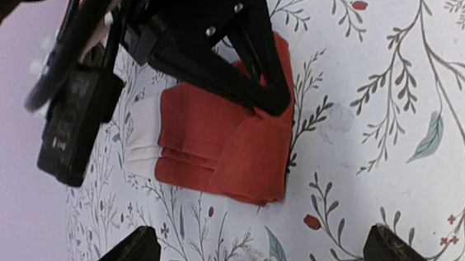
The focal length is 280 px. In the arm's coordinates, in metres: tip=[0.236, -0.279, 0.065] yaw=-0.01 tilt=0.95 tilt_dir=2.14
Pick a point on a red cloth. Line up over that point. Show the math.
Red cloth: pixel (226, 149)
Where the gripper would land: (332, 223)
Error right in the picture ≈ -0.053 m
Error up in the picture ≈ 0.044 m
Picture right, in the arm's axes = (cos(yaw), sin(yaw)) = (cos(-0.01), sin(-0.01)) = (1.000, -0.010)
Picture up, in the arm's axes = (-sin(yaw), cos(yaw)) = (0.010, 1.000)
Move = error right * picture right + error up * picture up = -0.053 * (1.000, -0.010) + 0.044 * (0.010, 1.000) = (-0.053, 0.045) m
Goal = tip + move = (0.236, -0.279) + (-0.053, 0.045) = (0.183, -0.234) m
Distance to move = sqrt((-0.053)^2 + 0.045^2) = 0.070 m
Lined up before the move (within 0.02 m)? 0.070 >= 0.02, so no
